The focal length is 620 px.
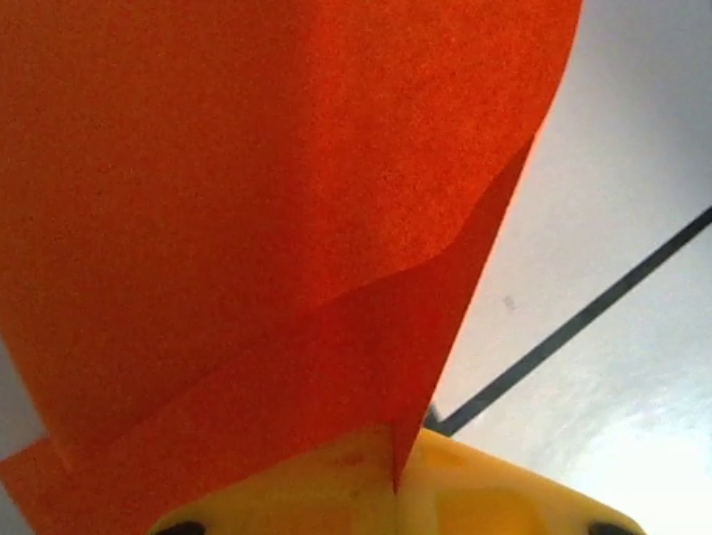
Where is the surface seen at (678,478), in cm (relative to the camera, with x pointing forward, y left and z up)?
(14.8, -7.8, -5.1)

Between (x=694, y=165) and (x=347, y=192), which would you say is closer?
(x=347, y=192)

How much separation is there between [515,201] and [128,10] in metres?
0.07

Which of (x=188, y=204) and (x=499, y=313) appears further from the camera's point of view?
(x=499, y=313)

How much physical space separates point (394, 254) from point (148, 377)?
4.3cm

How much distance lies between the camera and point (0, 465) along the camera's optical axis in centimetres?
8.6

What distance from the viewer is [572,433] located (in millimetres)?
130

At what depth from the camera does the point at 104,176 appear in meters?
0.09

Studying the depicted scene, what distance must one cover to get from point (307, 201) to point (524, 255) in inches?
1.76

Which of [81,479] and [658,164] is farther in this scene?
[658,164]

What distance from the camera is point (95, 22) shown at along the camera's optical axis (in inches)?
3.16

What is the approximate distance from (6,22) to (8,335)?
0.132 ft

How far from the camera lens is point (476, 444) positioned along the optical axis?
0.12 meters

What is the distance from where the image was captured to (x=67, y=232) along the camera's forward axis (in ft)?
0.28

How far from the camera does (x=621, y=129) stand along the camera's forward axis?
120mm

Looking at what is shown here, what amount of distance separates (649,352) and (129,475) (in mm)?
108

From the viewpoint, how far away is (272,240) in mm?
96

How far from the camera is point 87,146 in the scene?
8.3 centimetres

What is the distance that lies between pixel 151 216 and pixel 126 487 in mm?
41

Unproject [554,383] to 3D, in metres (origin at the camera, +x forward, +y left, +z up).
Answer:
(0.125, -0.040, -0.023)

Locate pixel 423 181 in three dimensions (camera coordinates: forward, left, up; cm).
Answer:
(10.3, -1.2, 1.5)
